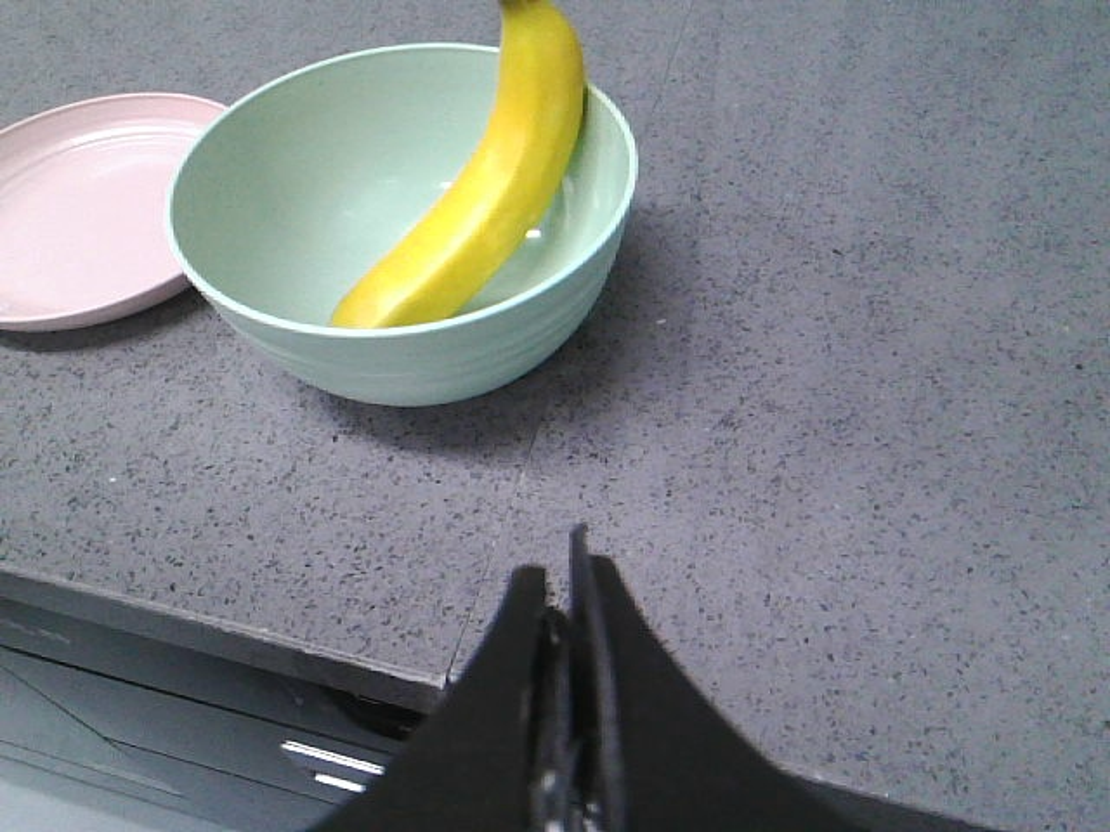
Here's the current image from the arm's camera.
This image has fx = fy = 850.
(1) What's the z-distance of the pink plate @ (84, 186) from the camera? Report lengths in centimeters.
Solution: 51.4
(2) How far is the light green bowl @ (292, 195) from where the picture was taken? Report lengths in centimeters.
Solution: 42.1
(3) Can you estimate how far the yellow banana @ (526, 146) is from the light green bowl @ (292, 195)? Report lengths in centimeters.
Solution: 12.4
